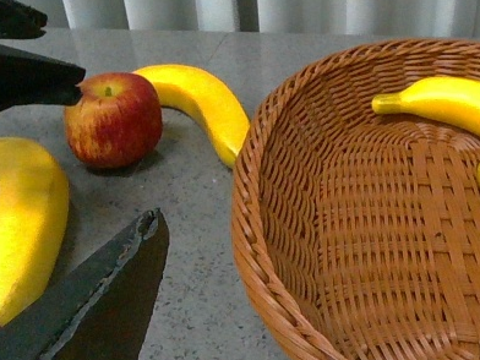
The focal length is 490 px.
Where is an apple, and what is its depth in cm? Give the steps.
Location: (115, 123)
Opposite edges: (64, 120), (162, 120)
Apparent size = 162 - 64 = 98 px
Physical size ~ 7.0 cm
Distance from the camera = focal length * physical size / apparent size = 490 * 7.0 / 98 = 35.0 cm
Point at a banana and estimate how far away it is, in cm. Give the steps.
Location: (189, 88)
Opposite edges: (188, 114), (220, 80)
Apparent size = sqrt((220 - 188)**2 + (114 - 80)**2) = 47 px
Physical size ~ 4.0 cm
Distance from the camera = focal length * physical size / apparent size = 490 * 4.0 / 47 = 41.7 cm
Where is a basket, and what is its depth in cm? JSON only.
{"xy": [381, 272], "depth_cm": 27.6}
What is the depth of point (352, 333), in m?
0.243
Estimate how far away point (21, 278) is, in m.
0.247
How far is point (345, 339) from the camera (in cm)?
24.0
